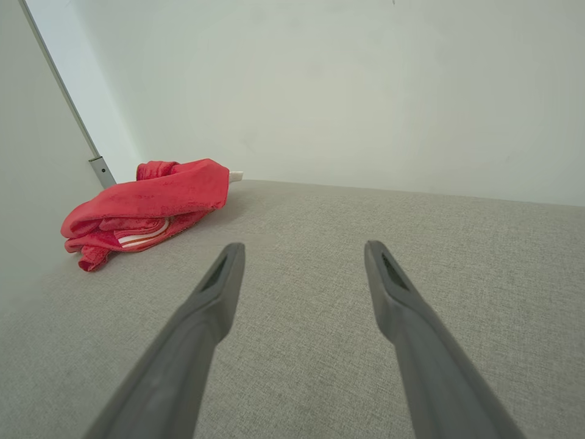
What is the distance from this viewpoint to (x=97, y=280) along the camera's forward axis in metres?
0.37

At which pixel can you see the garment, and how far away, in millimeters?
(150, 204), 380 millimeters

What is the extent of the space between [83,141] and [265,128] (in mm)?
698

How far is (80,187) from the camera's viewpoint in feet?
3.43

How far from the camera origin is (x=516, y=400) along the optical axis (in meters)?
0.14

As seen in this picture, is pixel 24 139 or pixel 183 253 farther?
pixel 24 139

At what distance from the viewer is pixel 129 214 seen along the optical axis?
383 mm

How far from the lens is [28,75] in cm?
92.2

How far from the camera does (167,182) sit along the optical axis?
38.1 cm

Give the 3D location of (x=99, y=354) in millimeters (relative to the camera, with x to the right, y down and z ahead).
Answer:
(-169, 118, 261)

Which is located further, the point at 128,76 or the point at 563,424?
the point at 128,76

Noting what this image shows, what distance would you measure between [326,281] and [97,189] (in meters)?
1.09

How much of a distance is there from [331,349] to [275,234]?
17.6cm

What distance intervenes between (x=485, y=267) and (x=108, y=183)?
3.916 feet

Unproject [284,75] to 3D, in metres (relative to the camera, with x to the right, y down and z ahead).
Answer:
(-0.016, -0.299, 0.648)

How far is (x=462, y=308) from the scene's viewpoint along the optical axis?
0.20 meters

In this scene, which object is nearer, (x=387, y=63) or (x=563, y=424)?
(x=563, y=424)

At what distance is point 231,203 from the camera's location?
48.1cm
